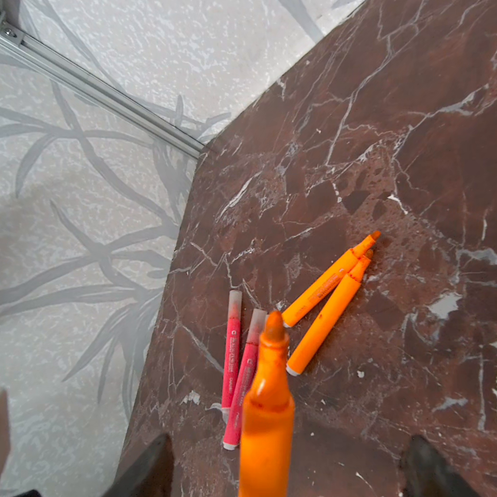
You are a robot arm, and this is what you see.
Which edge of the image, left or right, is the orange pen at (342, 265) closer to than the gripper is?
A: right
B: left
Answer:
A
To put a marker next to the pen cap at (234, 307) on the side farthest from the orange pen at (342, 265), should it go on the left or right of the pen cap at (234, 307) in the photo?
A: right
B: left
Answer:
B
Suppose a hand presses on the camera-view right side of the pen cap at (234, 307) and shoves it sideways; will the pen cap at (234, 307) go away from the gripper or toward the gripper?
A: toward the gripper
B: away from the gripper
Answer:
B
